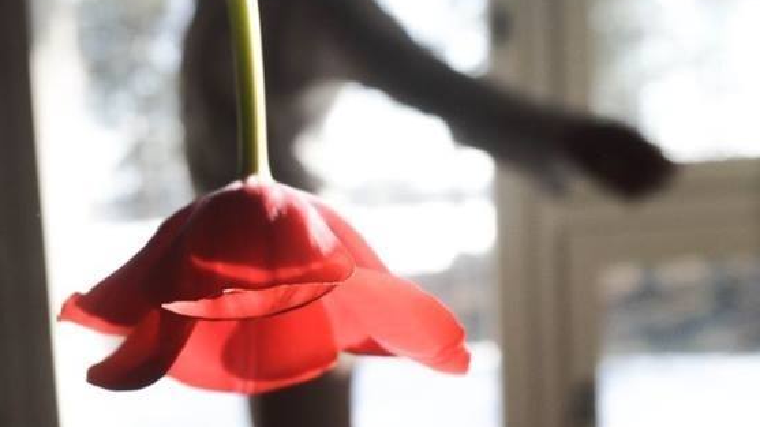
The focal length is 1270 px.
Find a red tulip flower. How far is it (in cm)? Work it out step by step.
Position in the image: (257, 296)
Edge pixels: (68, 300), (457, 321)
Size in pixels = √((457 − 68)² + (321 − 300)²) = 390 px
Actual size ≈ 9.0 cm
Distance from the camera = focal length × actual size / size in pixels = 1270 × 9.0 / 390 = 29.3 cm
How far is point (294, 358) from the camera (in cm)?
31.2
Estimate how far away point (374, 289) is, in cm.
29.7
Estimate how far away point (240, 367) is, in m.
0.312
